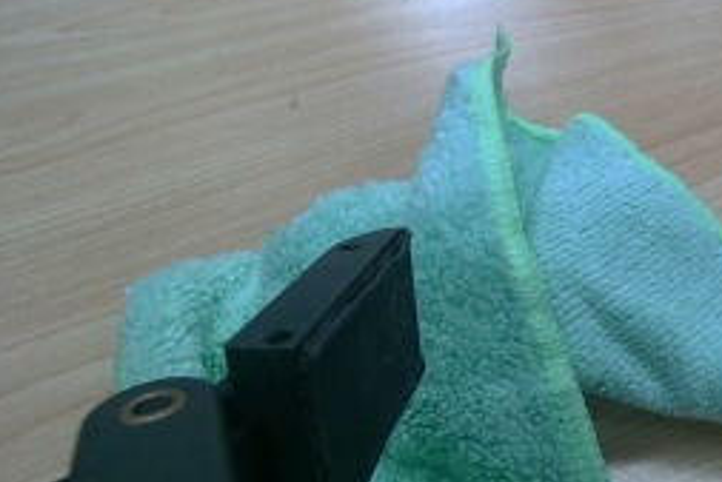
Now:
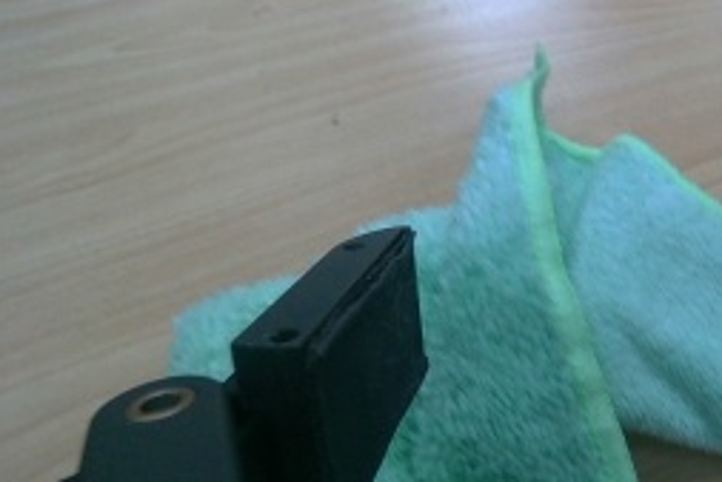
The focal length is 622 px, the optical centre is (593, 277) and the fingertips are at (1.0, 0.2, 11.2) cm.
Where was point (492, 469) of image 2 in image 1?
[452, 430]
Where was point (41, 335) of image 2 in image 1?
out of view
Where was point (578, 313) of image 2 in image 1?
[537, 277]
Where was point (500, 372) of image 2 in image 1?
[460, 333]
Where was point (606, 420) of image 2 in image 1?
[566, 381]
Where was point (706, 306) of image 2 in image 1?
[662, 273]
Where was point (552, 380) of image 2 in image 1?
[511, 342]
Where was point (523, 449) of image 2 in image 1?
[484, 409]
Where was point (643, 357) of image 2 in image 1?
[602, 322]
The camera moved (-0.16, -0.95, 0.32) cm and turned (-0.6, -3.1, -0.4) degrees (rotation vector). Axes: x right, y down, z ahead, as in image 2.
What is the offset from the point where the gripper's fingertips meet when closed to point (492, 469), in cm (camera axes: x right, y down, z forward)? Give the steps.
Same point in image 1: (452, 430)
Lens distortion: small
Corrected for the turn = (452, 430) rotated by (0.6, 3.1, 0.4) degrees = (486, 421)
Parallax in y = 421 - 469 = -48 px
Pixels from centre = 421 - 277 = 144 px
Depth = (focal length * move down - pixels from centre * move ahead) / parallax = (622 * (-0.95) - 144 * 0.32) / (-48) = (-590.9 - 46.08) / (-48) = -636.98 / (-48) = 13.3 cm
Right of the camera = (x - centre x) * depth / focal length = (492 - 593) * 13.3 / 622 = -2.2 cm
Down from the camera = (y - centre y) * depth / focal length = (469 - 277) * 13.3 / 622 = 4.1 cm
From the fingertips = (right, down, depth) - fingertips = (-2.2, 4.1, 13.3) - (1.0, 0.2, 11.2) = (-3.2, 3.9, 2.1) cm
Between the fingers? no
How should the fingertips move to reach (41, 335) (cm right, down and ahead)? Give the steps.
Same point in image 1: out of view, so can't triangulate
Estimated depth ~ 18.7 cm
Right of the camera ~ -16.8 cm
Down from the camera ~ 1.8 cm
From the fingertips = (right, down, depth) - fingertips = (-16.8, 1.8, 18.7) - (1.0, 0.2, 11.2) = (-17.8, 1.6, 7.5) cm
Between the fingers? no
